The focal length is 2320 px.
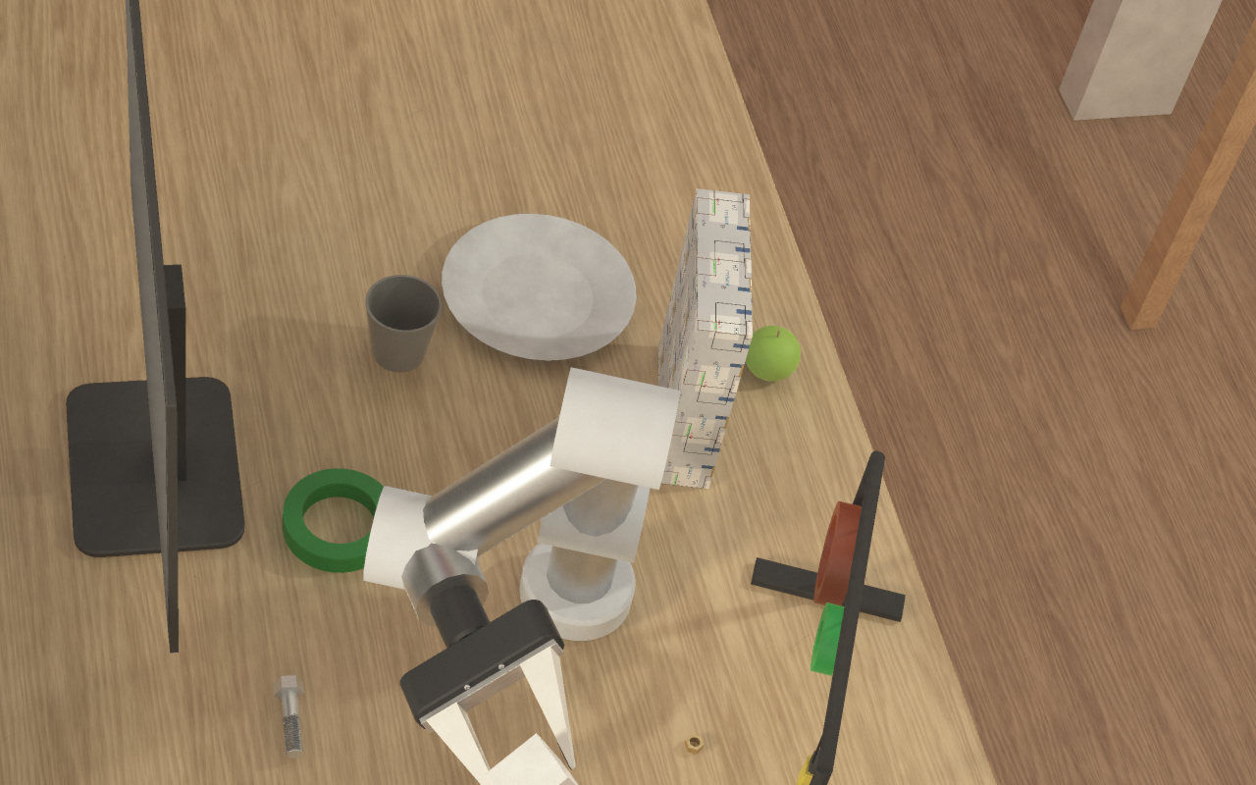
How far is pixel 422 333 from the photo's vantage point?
2.464 m

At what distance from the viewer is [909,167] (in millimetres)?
3816

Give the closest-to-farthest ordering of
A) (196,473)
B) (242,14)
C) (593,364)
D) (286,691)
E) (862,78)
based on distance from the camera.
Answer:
(286,691)
(196,473)
(593,364)
(242,14)
(862,78)

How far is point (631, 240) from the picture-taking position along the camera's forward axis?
269.6cm

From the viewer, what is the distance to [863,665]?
236.6cm

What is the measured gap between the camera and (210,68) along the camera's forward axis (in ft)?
9.103

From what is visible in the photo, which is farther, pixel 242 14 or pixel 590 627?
pixel 242 14

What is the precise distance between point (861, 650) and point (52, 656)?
0.807 metres

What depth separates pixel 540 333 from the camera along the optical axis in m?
2.581

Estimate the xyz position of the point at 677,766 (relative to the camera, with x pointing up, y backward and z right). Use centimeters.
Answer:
(-36.5, -225.9, 4.8)

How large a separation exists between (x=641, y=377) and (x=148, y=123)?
71.2 cm

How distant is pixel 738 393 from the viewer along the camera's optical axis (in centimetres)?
257.2

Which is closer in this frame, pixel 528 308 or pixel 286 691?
pixel 286 691

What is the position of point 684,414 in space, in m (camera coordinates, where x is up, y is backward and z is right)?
(-0.023, -2.384, 0.058)

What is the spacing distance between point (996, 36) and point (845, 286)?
0.698 m

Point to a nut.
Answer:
(697,741)

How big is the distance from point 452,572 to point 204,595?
399mm

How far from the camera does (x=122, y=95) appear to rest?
272.5 cm
